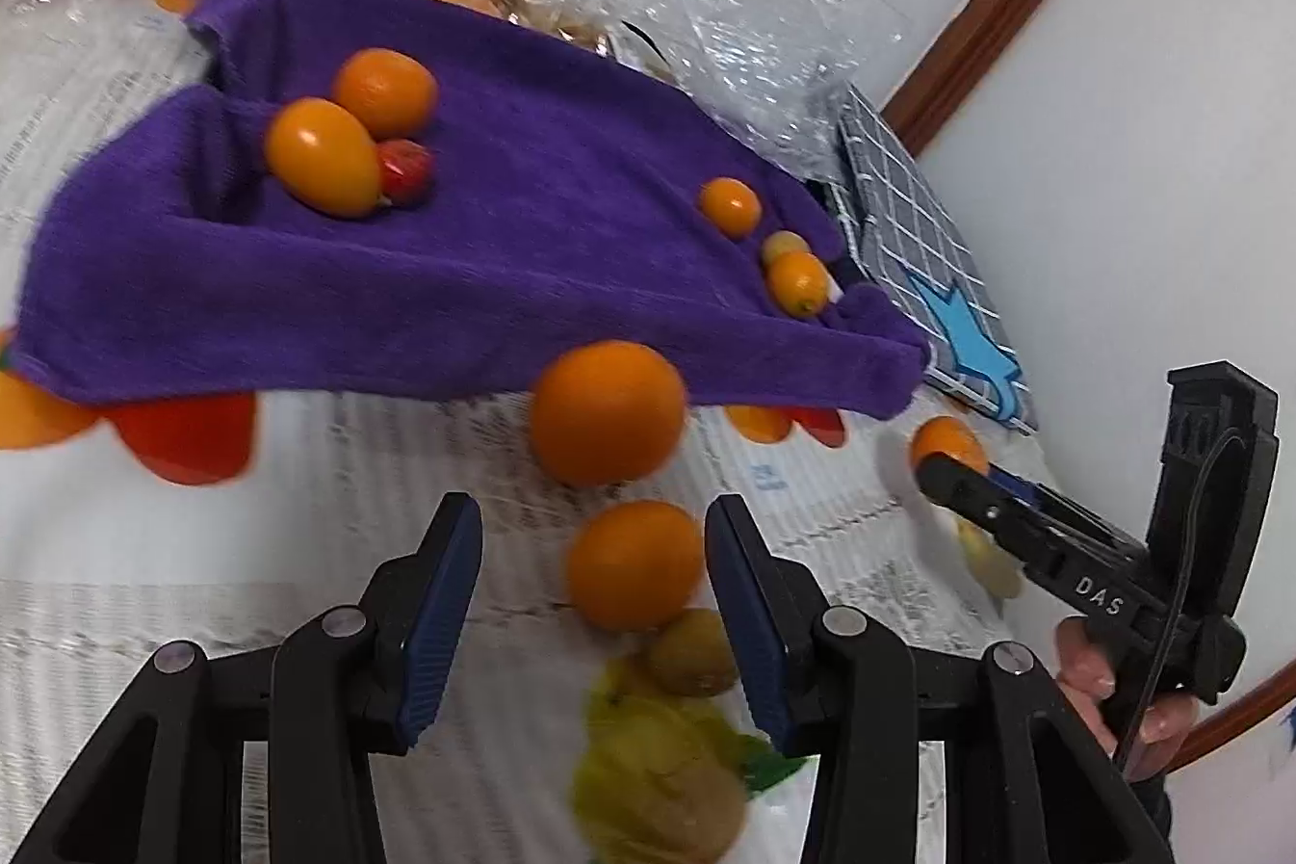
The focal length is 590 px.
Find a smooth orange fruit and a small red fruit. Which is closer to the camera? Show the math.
Smooth orange fruit: at (610, 404), depth ≈ 14.3 cm
Small red fruit: at (407, 165), depth ≈ 18.4 cm
Comparison: 14.3 < 18.4
Closer to the camera: smooth orange fruit
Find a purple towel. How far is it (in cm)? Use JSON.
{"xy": [177, 274], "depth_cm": 10.4}
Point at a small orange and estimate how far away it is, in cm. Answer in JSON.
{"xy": [380, 87], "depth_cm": 19.4}
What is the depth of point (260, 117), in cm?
15.8
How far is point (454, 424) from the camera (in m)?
0.159
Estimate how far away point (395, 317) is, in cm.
13.7
